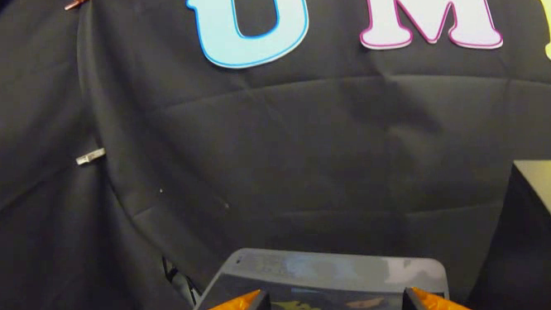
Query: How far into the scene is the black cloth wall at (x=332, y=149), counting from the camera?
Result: About 624 millimetres from the camera.
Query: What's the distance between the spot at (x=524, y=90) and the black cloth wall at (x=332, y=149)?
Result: Somewhere around 511 millimetres.
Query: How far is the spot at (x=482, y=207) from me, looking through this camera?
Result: That's 552 millimetres.
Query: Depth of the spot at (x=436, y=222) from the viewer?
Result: 608 millimetres.
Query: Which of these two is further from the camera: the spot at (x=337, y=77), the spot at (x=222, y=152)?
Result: The spot at (x=222, y=152) is further away.
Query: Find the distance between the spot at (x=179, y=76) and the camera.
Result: Approximately 664 millimetres.
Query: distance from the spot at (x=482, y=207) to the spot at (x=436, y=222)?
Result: Somewhere around 142 millimetres.
